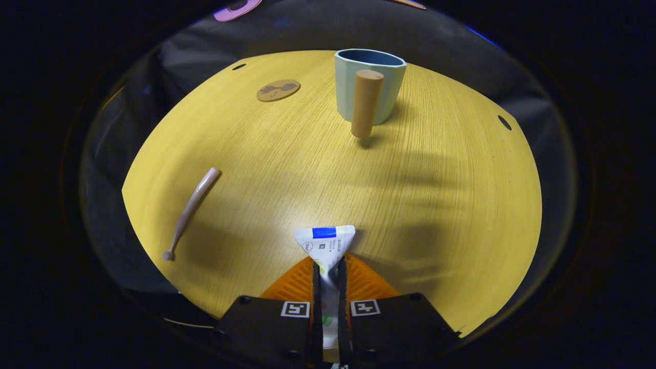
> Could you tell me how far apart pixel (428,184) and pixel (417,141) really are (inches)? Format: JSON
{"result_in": 2.8}
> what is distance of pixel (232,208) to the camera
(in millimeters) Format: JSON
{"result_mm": 177}
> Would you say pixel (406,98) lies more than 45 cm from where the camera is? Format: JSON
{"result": false}
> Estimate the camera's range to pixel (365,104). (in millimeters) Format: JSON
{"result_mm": 122}
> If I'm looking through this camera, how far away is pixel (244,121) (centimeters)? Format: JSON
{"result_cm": 23.2}
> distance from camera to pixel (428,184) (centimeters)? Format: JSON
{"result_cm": 17.1}
